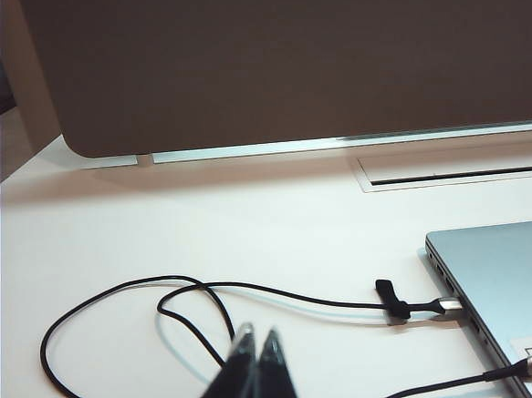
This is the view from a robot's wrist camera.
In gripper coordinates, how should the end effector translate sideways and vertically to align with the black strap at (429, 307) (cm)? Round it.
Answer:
11 cm to the right and 16 cm down
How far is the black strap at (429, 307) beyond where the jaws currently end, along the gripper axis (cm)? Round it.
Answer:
16 cm
